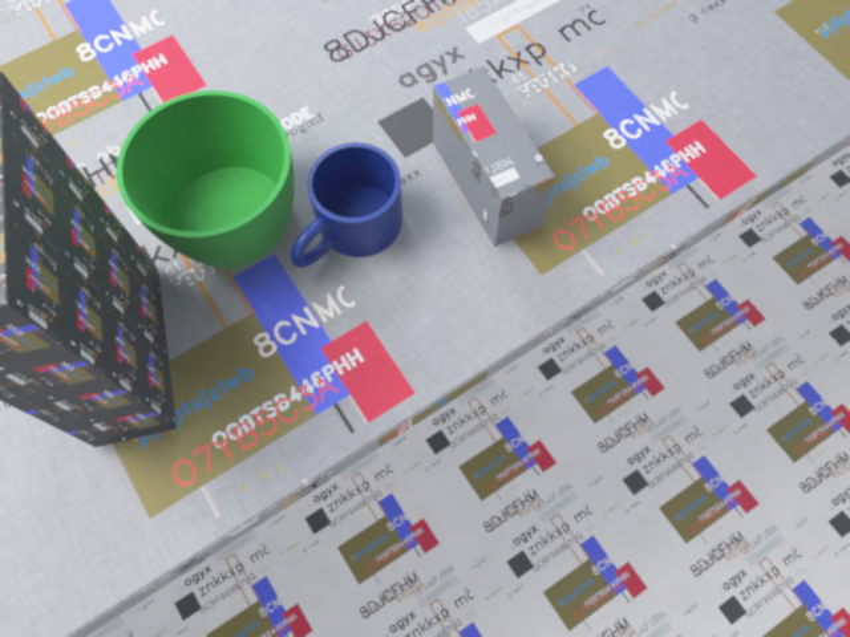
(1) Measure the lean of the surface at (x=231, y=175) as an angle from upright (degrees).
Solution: 90
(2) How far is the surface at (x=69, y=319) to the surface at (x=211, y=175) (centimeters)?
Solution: 26.1
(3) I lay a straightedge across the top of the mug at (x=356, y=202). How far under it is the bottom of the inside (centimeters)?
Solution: 5.6
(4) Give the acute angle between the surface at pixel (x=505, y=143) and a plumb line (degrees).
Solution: 90
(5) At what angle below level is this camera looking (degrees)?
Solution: 68
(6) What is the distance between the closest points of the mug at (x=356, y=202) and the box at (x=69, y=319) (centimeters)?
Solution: 10.9
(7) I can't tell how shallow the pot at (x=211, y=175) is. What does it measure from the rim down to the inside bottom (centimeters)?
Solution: 7.7
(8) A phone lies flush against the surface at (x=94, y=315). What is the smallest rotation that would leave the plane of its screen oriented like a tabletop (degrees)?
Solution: 90
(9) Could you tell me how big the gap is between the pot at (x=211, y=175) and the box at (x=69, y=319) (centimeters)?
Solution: 1.0
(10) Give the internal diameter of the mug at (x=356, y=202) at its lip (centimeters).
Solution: 6.4
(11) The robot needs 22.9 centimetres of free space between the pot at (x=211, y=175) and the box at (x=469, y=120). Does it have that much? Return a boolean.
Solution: False
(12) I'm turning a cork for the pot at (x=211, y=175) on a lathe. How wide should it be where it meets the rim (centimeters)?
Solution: 11.9
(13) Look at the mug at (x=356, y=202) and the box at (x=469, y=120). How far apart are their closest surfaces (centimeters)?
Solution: 5.2
